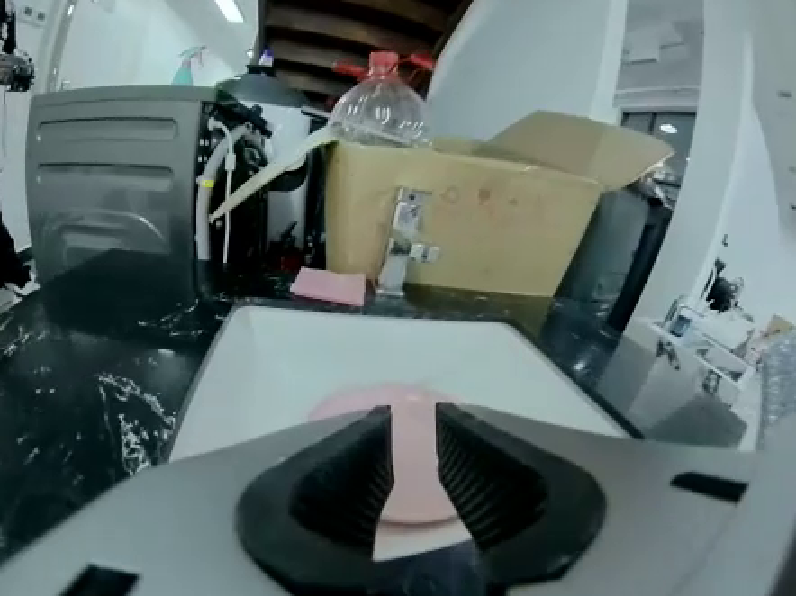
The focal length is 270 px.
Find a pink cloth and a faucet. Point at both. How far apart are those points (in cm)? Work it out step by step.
Pink cloth: pixel (332, 283), depth ≈ 42.2 cm
Faucet: pixel (406, 238), depth ≈ 34.7 cm
Offset across the image ≈ 13.3 cm
Depth offset = 42.2 - 34.7 = 7.5 cm
Distance = √(offset across the image² + depth offset²) = √(13.3² + 7.5²) = 15.3 cm
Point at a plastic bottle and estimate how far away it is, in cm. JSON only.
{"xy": [379, 107], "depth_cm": 51.4}
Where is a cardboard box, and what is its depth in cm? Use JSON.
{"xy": [458, 225], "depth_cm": 48.3}
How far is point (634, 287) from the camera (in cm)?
129.2
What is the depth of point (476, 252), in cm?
52.0
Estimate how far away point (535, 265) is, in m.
0.571
